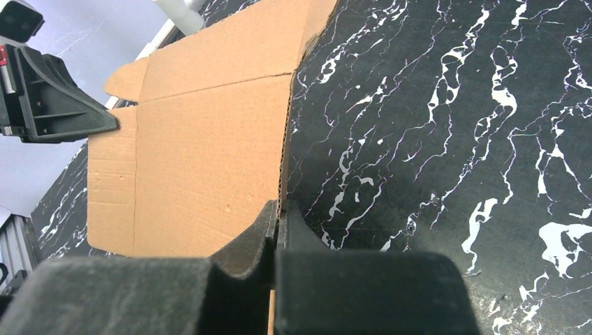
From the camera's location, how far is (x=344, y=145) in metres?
0.354

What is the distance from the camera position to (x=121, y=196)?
0.328m

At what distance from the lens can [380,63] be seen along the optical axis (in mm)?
383

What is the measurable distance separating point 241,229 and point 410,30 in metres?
0.340

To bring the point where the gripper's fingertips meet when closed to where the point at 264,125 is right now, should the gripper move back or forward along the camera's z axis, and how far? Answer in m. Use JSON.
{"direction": "forward", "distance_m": 0.033}

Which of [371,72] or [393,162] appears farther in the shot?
[371,72]

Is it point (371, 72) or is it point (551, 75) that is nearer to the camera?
point (551, 75)

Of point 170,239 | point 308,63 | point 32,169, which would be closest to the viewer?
point 170,239

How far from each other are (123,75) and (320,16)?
0.278 m

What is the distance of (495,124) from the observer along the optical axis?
0.281 m

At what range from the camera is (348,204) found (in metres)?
0.318

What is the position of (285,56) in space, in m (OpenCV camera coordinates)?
(-0.007, -0.066, 0.175)

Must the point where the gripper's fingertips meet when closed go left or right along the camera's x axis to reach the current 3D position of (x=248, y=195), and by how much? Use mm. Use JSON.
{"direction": "left", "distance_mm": 22}

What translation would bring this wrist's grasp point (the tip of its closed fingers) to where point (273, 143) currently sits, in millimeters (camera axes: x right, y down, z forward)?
(-6, -33, 26)

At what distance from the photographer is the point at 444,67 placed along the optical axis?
1.098ft

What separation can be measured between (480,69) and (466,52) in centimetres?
3.0

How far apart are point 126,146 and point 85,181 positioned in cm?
41.2

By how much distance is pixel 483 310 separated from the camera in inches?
8.87

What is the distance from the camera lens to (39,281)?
0.031 meters

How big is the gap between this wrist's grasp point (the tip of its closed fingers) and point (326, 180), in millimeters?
200

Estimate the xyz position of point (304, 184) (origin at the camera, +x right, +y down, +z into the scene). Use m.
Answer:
(0.010, 0.016, 0.356)

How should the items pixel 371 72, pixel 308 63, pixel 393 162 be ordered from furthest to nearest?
pixel 308 63
pixel 371 72
pixel 393 162

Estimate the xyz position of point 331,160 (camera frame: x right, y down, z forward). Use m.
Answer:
(0.040, -0.011, 0.353)

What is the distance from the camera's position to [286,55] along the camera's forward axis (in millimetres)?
174

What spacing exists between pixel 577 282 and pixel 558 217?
0.153 feet

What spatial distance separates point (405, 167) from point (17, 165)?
832mm
